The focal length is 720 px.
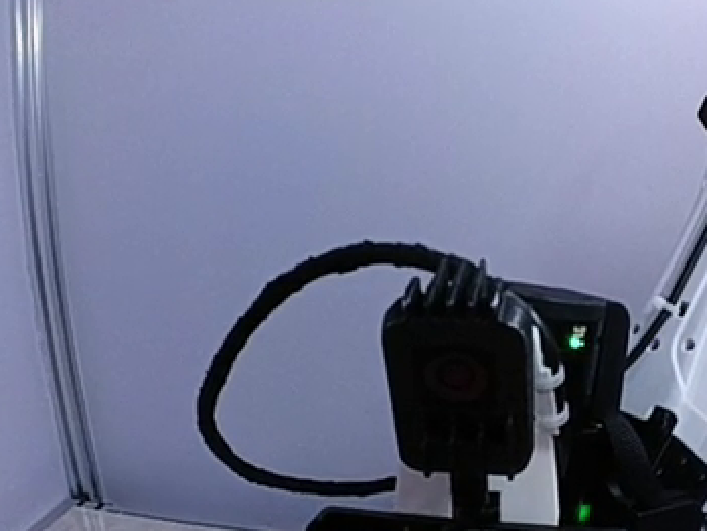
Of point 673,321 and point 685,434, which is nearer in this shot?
point 685,434

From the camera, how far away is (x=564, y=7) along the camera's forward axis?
2.039 feet

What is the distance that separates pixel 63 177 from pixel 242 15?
0.285 metres

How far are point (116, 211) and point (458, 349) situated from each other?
692mm

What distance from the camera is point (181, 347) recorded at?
0.795 m

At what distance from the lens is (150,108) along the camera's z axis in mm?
750

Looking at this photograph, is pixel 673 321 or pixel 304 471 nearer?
pixel 673 321

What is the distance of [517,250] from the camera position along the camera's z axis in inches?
26.63

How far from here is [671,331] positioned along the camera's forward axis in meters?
0.312

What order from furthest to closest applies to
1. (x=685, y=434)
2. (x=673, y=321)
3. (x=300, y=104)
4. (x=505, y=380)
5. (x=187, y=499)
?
(x=187, y=499)
(x=300, y=104)
(x=673, y=321)
(x=685, y=434)
(x=505, y=380)

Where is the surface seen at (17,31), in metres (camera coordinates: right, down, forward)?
(-0.395, -0.279, 0.752)

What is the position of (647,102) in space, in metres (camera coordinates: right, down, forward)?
(0.270, -0.156, 0.618)

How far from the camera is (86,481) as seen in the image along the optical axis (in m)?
0.855

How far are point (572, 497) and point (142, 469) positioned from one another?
67.9 cm

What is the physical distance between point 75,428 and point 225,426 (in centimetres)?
21.0

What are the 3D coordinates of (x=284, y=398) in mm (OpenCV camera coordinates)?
(-76, 144, 772)

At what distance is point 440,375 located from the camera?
0.168 meters

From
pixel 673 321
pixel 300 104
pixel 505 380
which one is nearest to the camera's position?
pixel 505 380

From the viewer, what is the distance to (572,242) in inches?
26.03

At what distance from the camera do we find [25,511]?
75.3 centimetres

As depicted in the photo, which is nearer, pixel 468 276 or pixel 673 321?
pixel 468 276

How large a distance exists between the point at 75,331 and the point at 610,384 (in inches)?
28.12

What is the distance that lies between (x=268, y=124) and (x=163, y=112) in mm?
124
